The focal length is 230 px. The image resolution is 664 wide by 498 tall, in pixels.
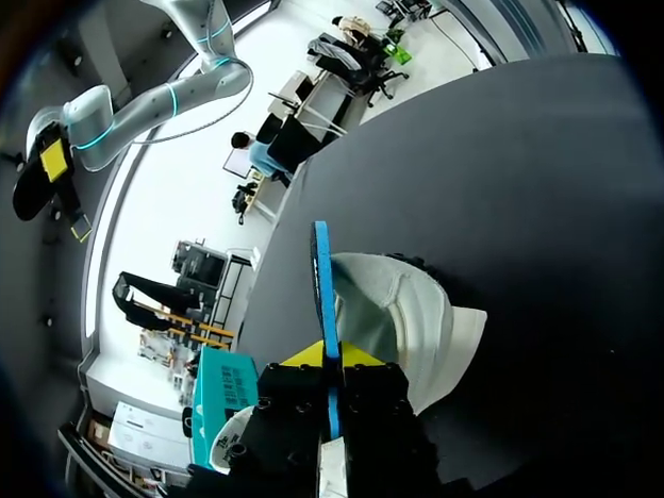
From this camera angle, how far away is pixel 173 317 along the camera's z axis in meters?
1.782

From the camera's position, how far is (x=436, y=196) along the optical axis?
0.227 metres

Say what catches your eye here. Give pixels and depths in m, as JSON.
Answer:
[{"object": "insole", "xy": [322, 284], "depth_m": 0.106}]

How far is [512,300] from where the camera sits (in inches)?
4.86

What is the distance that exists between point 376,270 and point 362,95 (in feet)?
12.625

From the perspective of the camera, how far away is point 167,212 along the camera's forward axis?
228.9 centimetres

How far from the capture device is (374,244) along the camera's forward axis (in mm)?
292

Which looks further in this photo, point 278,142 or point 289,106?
point 289,106

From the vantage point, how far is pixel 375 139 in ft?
1.320

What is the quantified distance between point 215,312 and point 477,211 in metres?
2.635

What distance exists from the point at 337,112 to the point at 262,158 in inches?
81.06

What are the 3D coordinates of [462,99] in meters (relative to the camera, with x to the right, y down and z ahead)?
(0.185, -0.216, 0.228)

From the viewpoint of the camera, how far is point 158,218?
87.81 inches

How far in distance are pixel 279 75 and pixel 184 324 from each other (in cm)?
375.9

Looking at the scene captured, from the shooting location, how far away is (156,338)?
90.00 inches

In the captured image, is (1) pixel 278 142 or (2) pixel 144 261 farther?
(2) pixel 144 261

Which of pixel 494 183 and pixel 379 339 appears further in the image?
pixel 494 183

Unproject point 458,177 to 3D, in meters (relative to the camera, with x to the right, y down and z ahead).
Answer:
(0.136, -0.079, 0.208)
